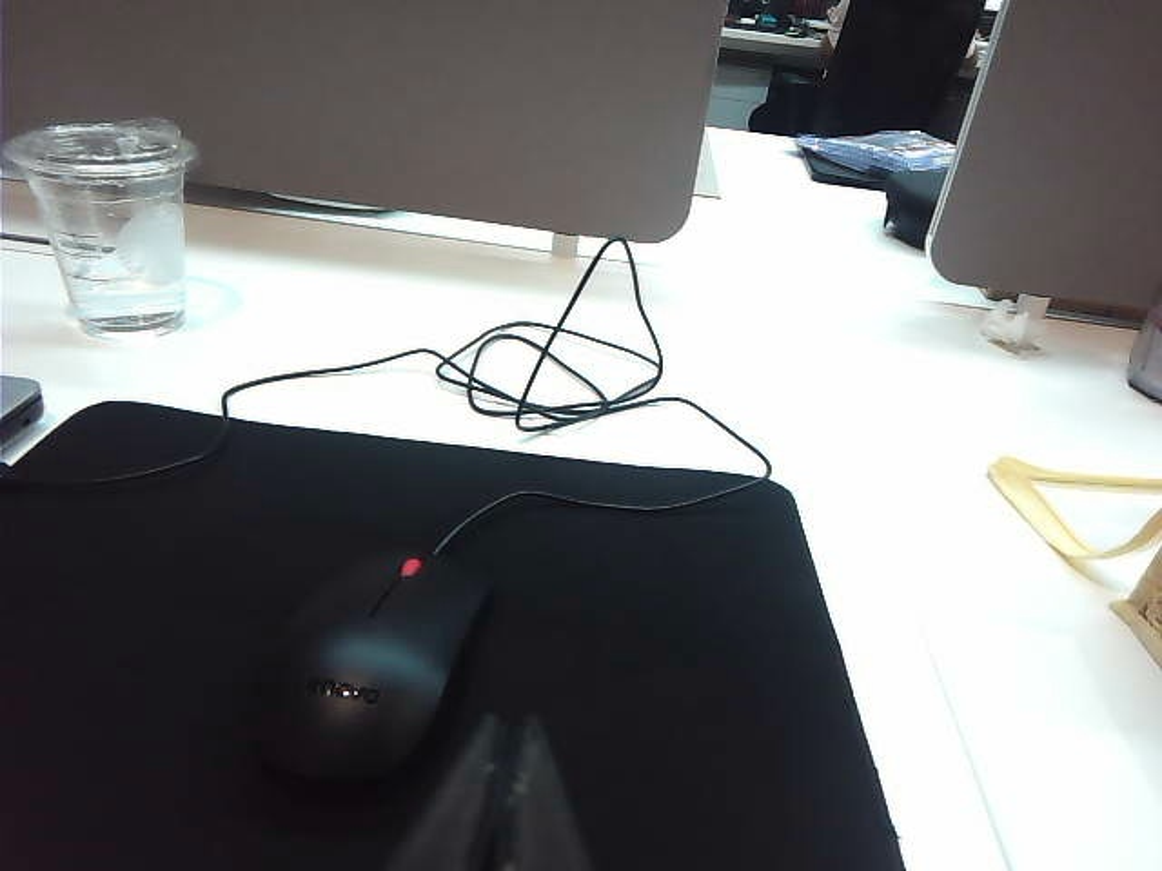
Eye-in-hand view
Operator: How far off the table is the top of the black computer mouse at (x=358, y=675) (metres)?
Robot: Approx. 0.031 m.
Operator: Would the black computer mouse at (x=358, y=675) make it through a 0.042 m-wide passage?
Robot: No.
